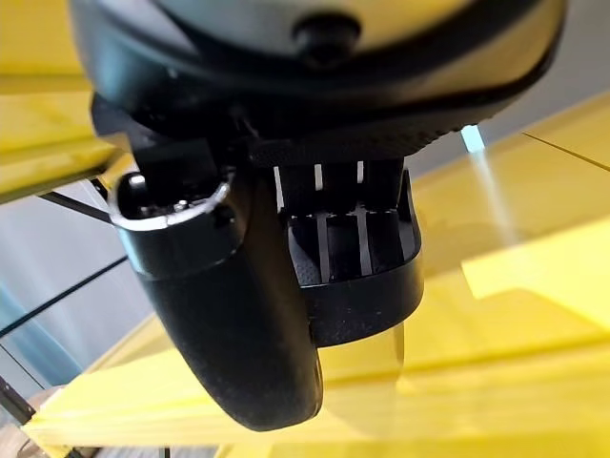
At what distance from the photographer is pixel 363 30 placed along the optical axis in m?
0.040

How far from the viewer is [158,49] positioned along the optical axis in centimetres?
4.2

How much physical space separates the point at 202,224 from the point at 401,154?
47mm

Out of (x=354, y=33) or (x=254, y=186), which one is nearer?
(x=354, y=33)

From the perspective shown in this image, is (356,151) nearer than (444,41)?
No

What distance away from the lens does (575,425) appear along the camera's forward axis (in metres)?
0.151

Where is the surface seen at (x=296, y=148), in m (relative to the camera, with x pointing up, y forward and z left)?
(0.019, 0.061, 0.002)

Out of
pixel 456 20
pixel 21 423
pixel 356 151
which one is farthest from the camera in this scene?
pixel 21 423

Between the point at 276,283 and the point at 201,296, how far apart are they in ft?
0.058

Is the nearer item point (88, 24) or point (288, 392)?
point (88, 24)

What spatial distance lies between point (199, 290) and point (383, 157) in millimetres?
52

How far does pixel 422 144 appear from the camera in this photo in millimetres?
64

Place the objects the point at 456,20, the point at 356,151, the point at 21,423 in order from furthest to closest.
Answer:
the point at 21,423, the point at 356,151, the point at 456,20

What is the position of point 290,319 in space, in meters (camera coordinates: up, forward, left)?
(-0.022, 0.077, 0.004)

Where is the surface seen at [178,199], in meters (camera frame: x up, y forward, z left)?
(0.008, 0.061, 0.027)

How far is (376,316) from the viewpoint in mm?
99

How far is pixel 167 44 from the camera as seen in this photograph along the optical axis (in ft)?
0.136

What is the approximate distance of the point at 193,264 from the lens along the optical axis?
0.060 m

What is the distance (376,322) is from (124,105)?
0.304 ft

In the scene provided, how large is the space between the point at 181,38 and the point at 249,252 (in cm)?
3.9

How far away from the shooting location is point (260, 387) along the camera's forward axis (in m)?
0.082

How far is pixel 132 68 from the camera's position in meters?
0.046

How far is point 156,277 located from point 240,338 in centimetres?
2.5
